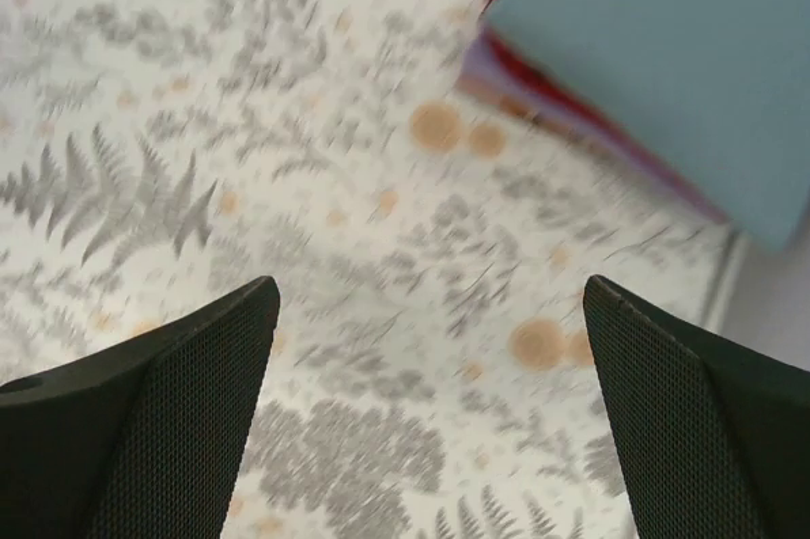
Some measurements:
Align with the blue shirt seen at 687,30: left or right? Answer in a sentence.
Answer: Relative to my fingers, the blue shirt seen at 687,30 is on my right.
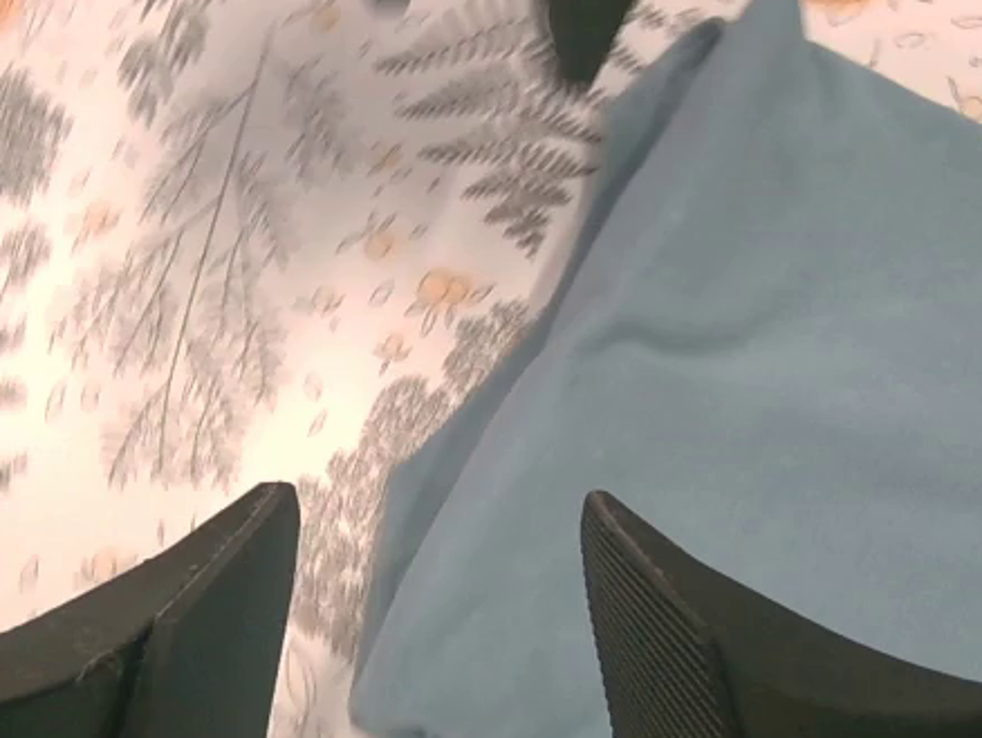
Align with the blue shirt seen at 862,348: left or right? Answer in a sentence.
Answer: Relative to my fingers, the blue shirt seen at 862,348 is on my right.
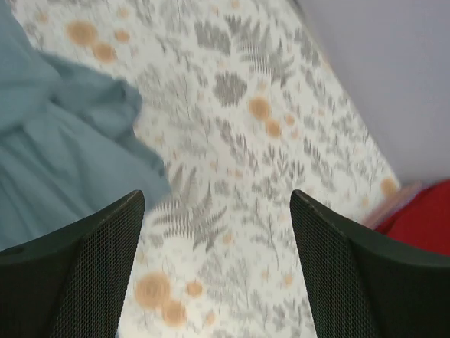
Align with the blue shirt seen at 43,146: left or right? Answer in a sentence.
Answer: Relative to my fingers, the blue shirt seen at 43,146 is on my left.
